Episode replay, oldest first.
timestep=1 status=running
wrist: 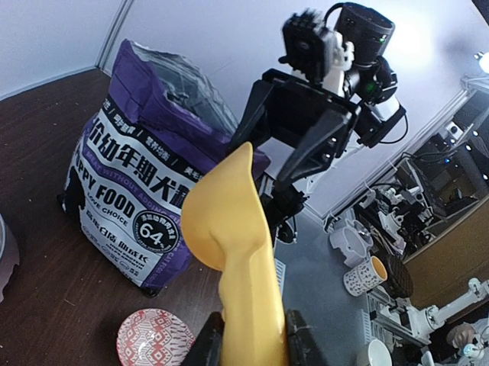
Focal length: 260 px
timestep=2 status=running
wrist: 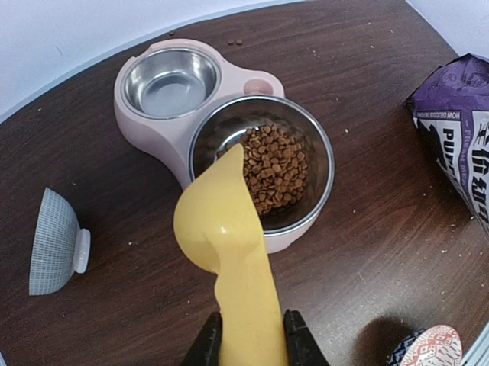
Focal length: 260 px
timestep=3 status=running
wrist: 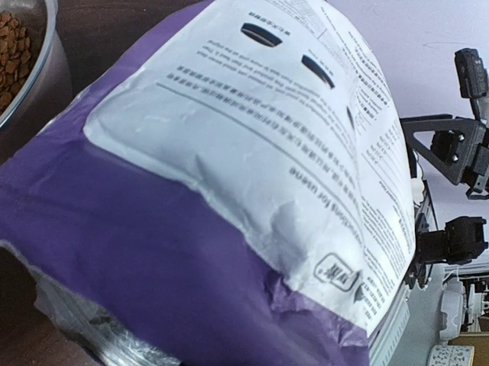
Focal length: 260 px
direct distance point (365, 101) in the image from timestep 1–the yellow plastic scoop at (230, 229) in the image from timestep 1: 0.29 metres.
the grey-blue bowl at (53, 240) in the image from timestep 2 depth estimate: 0.17 metres.
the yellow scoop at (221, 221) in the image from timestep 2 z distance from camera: 0.12 metres.
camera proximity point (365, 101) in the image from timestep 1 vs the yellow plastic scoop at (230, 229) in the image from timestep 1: The yellow plastic scoop at (230, 229) in the image from timestep 1.
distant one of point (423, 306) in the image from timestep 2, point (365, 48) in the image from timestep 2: Point (365, 48) in the image from timestep 2.
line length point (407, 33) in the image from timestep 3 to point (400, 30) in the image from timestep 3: 0.02 metres.
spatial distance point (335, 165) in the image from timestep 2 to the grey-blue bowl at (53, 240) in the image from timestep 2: 0.32 metres.
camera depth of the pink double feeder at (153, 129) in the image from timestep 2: 0.25 metres.
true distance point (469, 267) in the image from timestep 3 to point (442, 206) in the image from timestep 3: 0.21 metres.
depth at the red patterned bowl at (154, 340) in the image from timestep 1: 0.33 metres.
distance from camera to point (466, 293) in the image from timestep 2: 0.28 metres.
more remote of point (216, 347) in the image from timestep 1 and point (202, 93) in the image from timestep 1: Point (202, 93) in the image from timestep 1.
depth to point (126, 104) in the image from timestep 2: 0.25 metres.
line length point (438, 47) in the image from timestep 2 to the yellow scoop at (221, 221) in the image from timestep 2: 0.69 metres.
